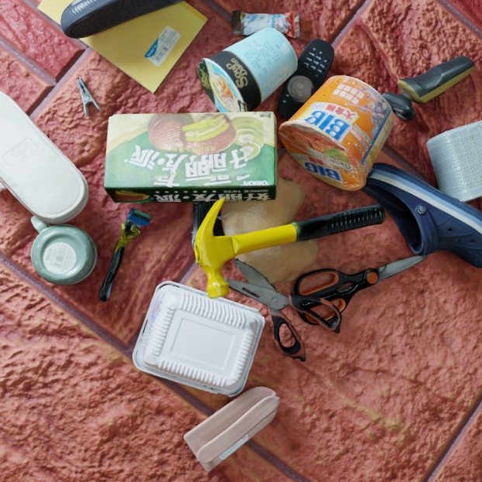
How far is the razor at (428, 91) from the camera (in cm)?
112.5
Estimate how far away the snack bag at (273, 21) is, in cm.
108.8
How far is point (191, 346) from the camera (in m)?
1.00
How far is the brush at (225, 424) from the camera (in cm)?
102.7
